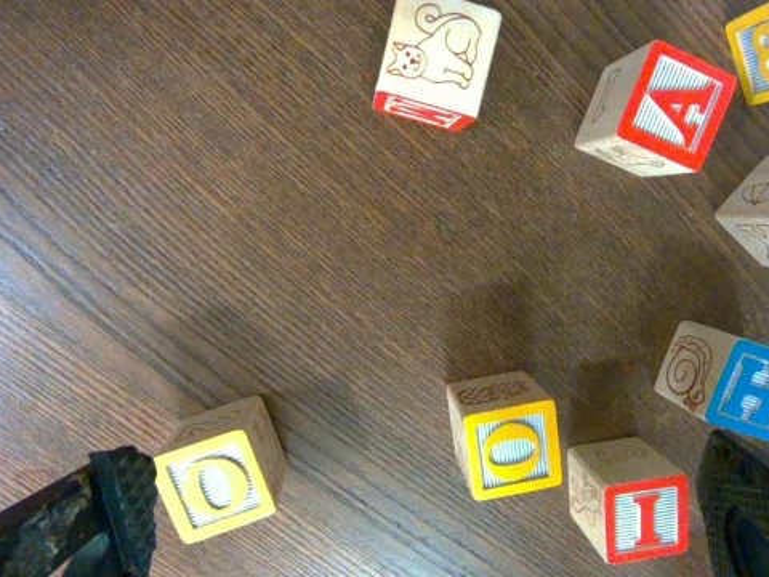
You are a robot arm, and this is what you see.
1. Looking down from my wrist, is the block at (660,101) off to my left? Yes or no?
No
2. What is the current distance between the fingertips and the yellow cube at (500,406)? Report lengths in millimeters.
78 mm
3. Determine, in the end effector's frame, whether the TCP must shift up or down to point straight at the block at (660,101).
Up
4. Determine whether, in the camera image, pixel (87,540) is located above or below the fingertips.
Below
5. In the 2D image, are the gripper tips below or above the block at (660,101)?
Below
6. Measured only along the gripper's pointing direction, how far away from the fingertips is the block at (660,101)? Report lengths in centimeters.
9.6 cm
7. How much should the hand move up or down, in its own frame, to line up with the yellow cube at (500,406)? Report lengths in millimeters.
35 mm down
